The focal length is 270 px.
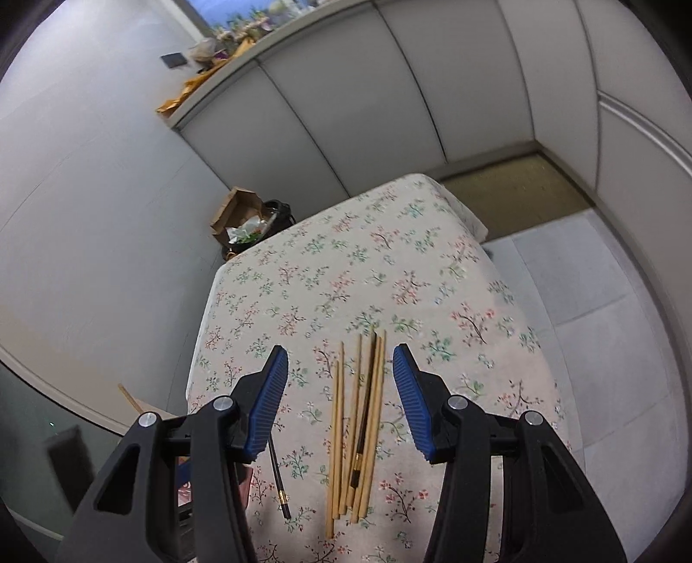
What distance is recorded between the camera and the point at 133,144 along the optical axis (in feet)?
1.817

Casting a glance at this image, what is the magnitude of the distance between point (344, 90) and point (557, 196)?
78.3 centimetres

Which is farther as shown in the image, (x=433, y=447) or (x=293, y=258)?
(x=293, y=258)

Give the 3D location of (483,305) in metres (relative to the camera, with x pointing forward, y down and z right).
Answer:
(0.292, 0.023, 0.173)

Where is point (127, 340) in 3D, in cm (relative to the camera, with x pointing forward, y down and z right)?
(48.0, 12.8, -51.3)

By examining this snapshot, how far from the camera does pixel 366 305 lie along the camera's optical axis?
0.387 metres

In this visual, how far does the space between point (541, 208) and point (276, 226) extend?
848mm

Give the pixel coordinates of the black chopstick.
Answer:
[364,416]

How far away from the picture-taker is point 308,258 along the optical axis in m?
0.514

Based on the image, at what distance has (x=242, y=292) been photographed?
0.565 m

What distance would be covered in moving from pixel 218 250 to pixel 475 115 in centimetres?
101.7

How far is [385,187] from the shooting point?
529mm

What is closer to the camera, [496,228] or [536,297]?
[536,297]

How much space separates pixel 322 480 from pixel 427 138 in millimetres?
976

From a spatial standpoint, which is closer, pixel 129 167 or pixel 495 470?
pixel 495 470

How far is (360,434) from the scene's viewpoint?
0.895ft

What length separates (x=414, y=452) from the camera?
0.237 meters

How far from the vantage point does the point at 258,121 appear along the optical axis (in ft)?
2.455
